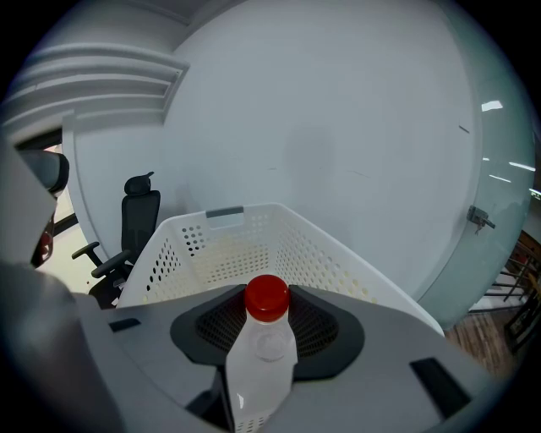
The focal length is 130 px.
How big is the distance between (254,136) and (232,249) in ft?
2.17

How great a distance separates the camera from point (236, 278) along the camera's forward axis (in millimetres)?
342

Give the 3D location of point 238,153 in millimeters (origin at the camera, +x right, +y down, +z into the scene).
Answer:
(-187, -434, 738)

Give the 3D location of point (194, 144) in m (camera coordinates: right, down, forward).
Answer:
(-0.595, -0.634, 0.858)

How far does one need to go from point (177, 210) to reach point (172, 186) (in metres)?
0.29

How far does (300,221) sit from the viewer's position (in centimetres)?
25.0

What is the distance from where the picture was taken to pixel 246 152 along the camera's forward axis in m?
0.71

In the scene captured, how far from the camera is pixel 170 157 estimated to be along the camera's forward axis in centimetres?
105.6

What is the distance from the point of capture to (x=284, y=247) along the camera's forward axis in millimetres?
310

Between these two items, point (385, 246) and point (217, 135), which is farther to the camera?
point (217, 135)

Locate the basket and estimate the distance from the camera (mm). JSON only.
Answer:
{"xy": [254, 246], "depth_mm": 321}

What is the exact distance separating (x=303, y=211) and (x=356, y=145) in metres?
0.43

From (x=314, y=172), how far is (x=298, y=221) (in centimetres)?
46.2

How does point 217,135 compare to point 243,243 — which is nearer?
point 243,243

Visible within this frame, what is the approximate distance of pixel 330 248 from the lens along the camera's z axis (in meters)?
0.19

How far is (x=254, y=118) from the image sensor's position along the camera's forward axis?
60.5cm

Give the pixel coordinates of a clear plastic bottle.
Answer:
(260, 364)

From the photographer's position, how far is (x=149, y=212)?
70.6 centimetres
